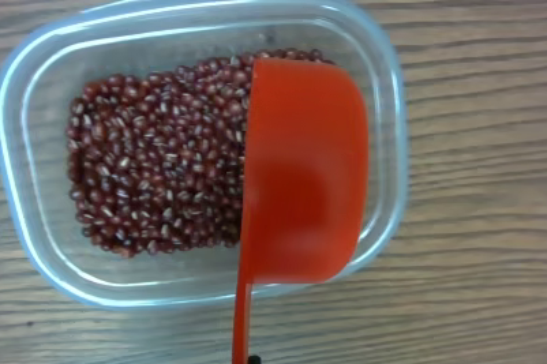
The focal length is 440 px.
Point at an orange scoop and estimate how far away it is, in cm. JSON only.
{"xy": [306, 164], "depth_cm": 9.9}
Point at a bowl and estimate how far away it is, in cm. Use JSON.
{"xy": [132, 36], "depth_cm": 16.8}
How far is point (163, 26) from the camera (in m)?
0.165
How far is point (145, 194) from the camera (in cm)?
21.7
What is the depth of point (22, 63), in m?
0.157
